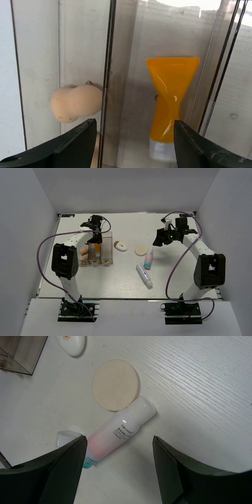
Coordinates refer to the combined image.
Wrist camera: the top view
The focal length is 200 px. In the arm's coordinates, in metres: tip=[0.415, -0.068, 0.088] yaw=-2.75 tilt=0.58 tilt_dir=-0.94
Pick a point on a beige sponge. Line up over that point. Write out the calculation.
Beige sponge: at (73, 102)
Going straight down, the gripper lands at: (147, 96)
Offset right in the picture ≈ -0.066 m
Offset up in the picture ≈ 0.001 m
Picture right, in the arm's axes = (cos(yaw), sin(yaw)) = (cos(-2.75), sin(-2.75)) = (-0.924, -0.382)
Picture up, in the arm's axes = (-sin(yaw), cos(yaw)) = (0.382, -0.924)
Move = offset right × picture right + offset up × picture up = -0.066 × (-0.924, -0.382) + 0.001 × (0.382, -0.924) = (0.061, 0.024) m
New position = tip + move = (0.415, -0.068) + (0.061, 0.024) = (0.476, -0.044) m
Distance to move = √(0.061² + 0.024²) = 0.066 m
Lined up before the move (within 0.02 m)? 0.066 ≥ 0.02, so no
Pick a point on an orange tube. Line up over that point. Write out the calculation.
Orange tube: at (170, 99)
Going straight down, the gripper lands at: (147, 96)
Offset right in the picture ≈ 0.026 m
Offset up in the picture ≈ 0.010 m
Picture right, in the arm's axes = (cos(yaw), sin(yaw)) = (cos(-2.75), sin(-2.75)) = (-0.924, -0.382)
Picture up, in the arm's axes = (-sin(yaw), cos(yaw)) = (0.382, -0.924)
Move = offset right × picture right + offset up × picture up = 0.026 × (-0.924, -0.382) + 0.010 × (0.382, -0.924) = (-0.020, -0.019) m
New position = tip + move = (0.415, -0.068) + (-0.020, -0.019) = (0.395, -0.087) m
Distance to move = √((-0.020)² + (-0.019)²) = 0.028 m
Lined up before the move (within 0.02 m)? 0.028 ≥ 0.02, so no
